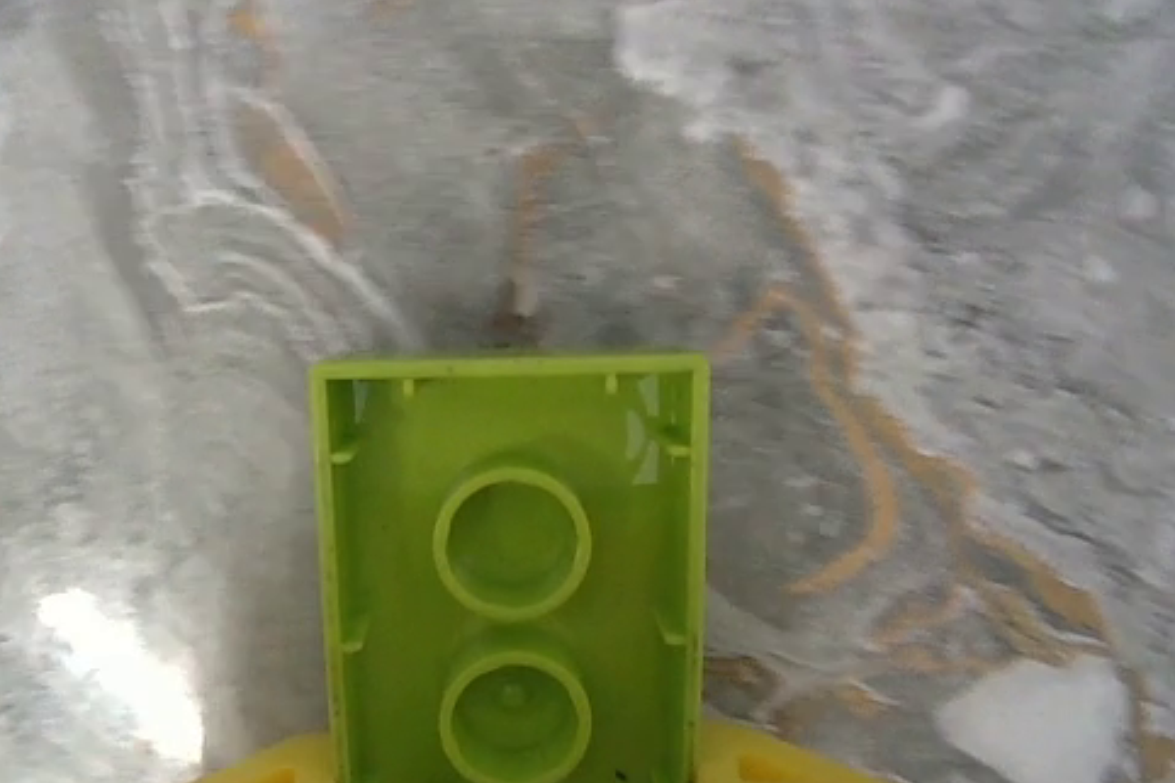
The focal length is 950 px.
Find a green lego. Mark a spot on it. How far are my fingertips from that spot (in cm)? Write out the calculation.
Where the fingertips would meet: pixel (512, 778), depth ≈ 9.3 cm
Green lego: pixel (512, 502), depth ≈ 8.0 cm
Forward = object depth - fingertip depth = 8.0 - 9.3 = -1.3 cm
Right of the fingertips ≈ 0.0 cm
Down from the fingertips ≈ -2.8 cm
Total distance = √(forward² + right² + down²) = √((-1.3)² + 0.0² + (-2.8)²) = 3.1 cm
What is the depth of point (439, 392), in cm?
8.0
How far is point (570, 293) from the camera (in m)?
0.089
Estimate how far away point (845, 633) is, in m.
0.095
